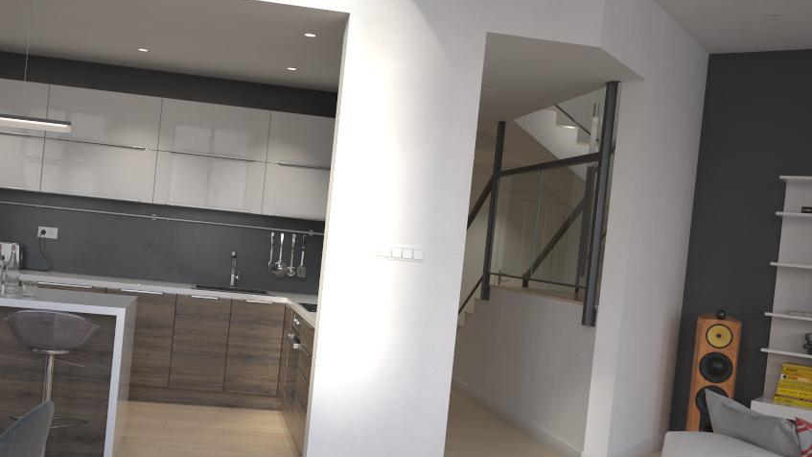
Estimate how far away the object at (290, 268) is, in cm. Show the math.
Endpoints: (281, 232), (281, 278)
Physical size ≈ 36.9 cm
Apparent size = 278 − 232 = 46 px
Focal length ≈ 850 px
Distance from the camera = focal length × physical size / apparent size = 850 × 36.9 / 46 = 681.8 cm
